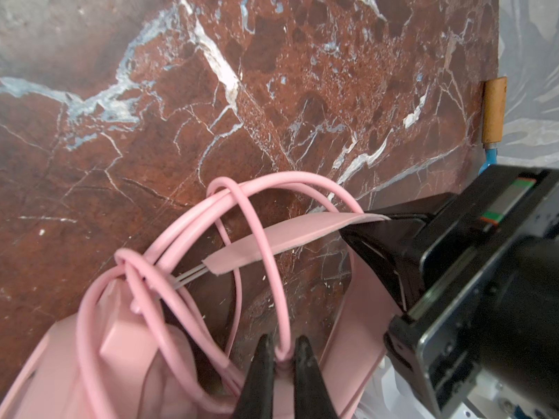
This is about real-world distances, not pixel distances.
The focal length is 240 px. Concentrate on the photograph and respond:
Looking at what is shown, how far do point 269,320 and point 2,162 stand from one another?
17.4 cm

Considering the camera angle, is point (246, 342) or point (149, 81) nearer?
point (149, 81)

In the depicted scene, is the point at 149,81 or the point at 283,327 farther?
the point at 149,81

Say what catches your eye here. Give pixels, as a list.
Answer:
- headband [281, 236]

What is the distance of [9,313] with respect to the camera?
10.6 centimetres

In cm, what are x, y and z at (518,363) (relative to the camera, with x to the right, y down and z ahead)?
(8.0, 4.9, 7.8)

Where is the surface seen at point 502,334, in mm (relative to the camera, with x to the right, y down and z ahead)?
(79, 41, 82)

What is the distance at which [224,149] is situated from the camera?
14.5cm

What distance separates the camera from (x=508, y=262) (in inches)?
3.45

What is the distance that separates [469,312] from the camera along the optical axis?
0.284 feet

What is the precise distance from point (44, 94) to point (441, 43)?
1.095ft

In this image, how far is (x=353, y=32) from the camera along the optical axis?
183mm

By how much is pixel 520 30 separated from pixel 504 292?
47.7 cm

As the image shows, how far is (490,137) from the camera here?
1.103 ft

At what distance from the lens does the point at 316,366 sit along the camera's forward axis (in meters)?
0.07

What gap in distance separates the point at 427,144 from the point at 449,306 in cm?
24.9

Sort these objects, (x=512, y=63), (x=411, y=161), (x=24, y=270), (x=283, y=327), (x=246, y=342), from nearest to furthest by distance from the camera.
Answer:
(x=283, y=327)
(x=24, y=270)
(x=246, y=342)
(x=411, y=161)
(x=512, y=63)

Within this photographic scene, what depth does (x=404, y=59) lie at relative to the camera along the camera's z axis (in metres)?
0.22
